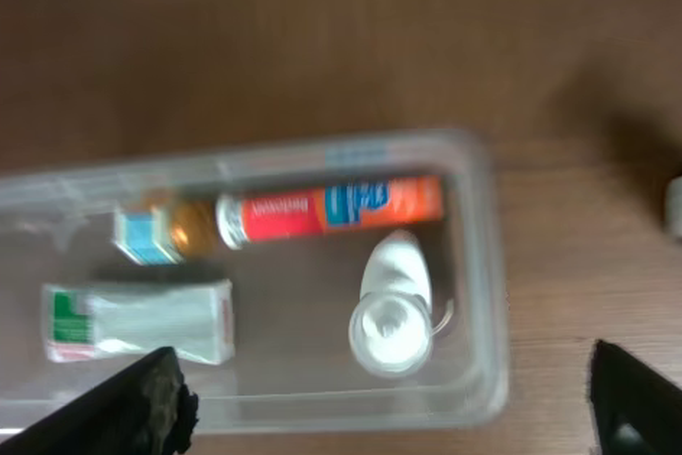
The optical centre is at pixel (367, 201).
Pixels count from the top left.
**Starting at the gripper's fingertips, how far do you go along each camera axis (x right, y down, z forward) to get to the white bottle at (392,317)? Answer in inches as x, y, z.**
0.4, 0.5, 3.9

